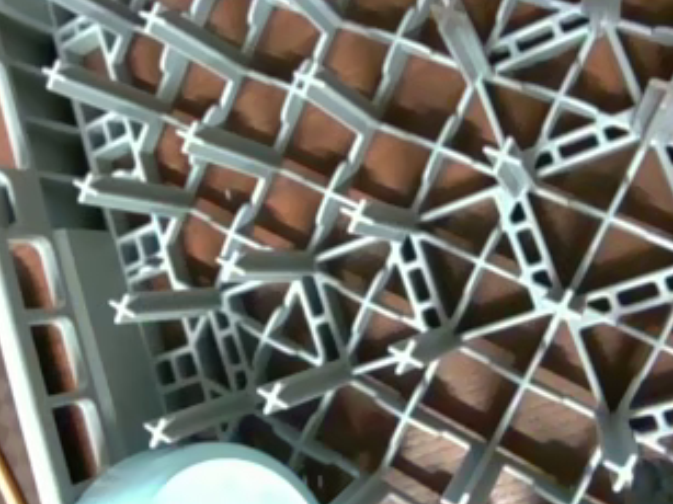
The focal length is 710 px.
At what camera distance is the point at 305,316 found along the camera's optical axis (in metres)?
0.340

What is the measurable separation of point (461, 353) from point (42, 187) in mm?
216

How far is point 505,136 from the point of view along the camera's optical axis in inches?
12.51

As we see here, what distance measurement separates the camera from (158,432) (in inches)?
10.77

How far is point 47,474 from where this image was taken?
28.4 cm

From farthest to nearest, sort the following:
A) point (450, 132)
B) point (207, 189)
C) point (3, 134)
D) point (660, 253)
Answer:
point (3, 134) > point (207, 189) > point (450, 132) > point (660, 253)

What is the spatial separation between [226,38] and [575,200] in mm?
191

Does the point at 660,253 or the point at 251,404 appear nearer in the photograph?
the point at 660,253

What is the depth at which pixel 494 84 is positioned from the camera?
31.8 centimetres

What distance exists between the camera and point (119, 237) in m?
0.370

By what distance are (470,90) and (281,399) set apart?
6.19 inches

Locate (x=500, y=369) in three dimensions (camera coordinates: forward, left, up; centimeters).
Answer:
(30.5, -6.8, -4.9)

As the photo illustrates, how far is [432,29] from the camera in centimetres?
32.8

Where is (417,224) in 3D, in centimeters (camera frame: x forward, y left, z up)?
(32.4, -3.6, 1.2)

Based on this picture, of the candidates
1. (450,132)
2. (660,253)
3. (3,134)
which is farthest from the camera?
(3,134)

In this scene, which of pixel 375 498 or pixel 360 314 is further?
pixel 360 314

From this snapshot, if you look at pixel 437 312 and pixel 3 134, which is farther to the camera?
pixel 3 134

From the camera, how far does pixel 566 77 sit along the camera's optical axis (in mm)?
302

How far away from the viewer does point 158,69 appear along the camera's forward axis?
1.242ft

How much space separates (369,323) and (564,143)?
0.115 metres

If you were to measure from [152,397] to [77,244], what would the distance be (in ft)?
0.281

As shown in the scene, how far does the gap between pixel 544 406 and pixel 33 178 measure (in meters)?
0.258

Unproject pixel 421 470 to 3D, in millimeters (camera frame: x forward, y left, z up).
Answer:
(328, -38, -100)
